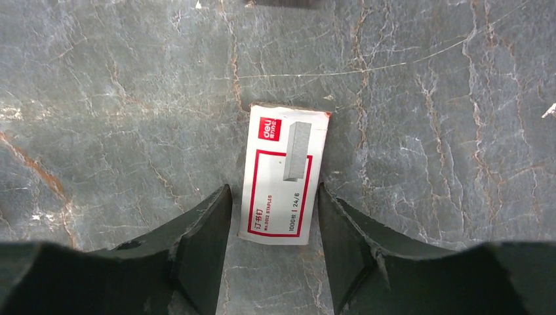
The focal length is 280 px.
Could you estimate how far pixel (14,20) is from the camera? A rough figure will do. Tell me briefly.
The distance from the camera to pixel (14,20) is 135 millimeters.
Could you estimate how far pixel (301,157) is from the camera? A rough figure will do. Tell me briefly.
The distance from the camera to pixel (301,157) is 132 millimeters.
Could you estimate how far pixel (545,203) is from the camera? A rough figure will do. Tell me briefly.
The distance from the camera to pixel (545,203) is 156 millimeters.
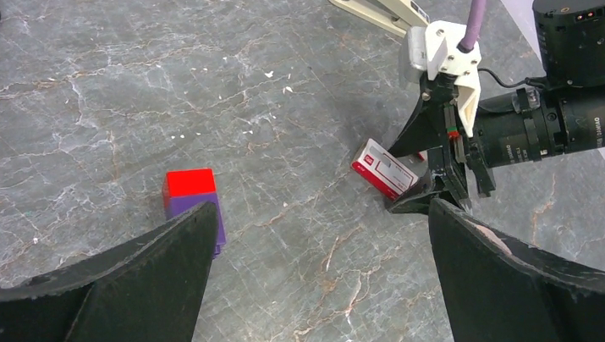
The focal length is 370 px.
Could you estimate how far pixel (366,171) is from the camera? A rough figure will do. Tell me briefly.
The distance from the camera to pixel (366,171) is 361 millimeters.
Could you estimate how far pixel (126,174) is from the camera? A rough figure will do. Tell me briefly.
The distance from the camera to pixel (126,174) is 281 millimeters.
Could you estimate how far pixel (74,117) is from the camera? A rough figure will do. Tell me briefly.
The distance from the camera to pixel (74,117) is 283 millimeters.
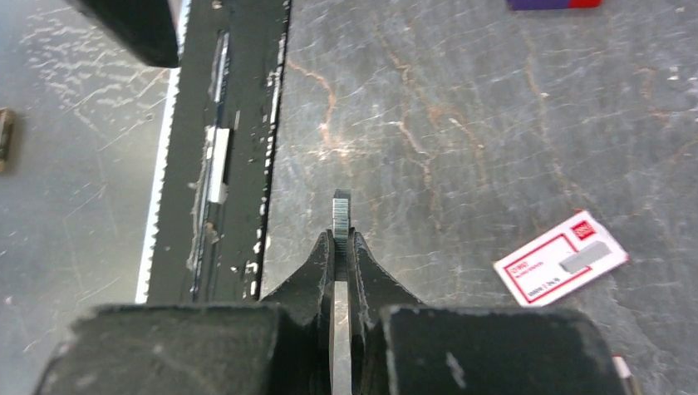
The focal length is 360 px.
Could you estimate how far pixel (38,245) is from the camera? A rough figure will do. Tell me briefly.
The distance from the camera to pixel (38,245) is 386 millimeters.
Could you estimate how far pixel (225,235) is from the camera? A rough figure will do. Tell me briefly.
The distance from the camera to pixel (225,235) is 319 millimeters.
Could you estimate how far pixel (55,295) is from the camera? A rough figure will do. Tell me briefly.
The distance from the camera to pixel (55,295) is 369 millimeters.
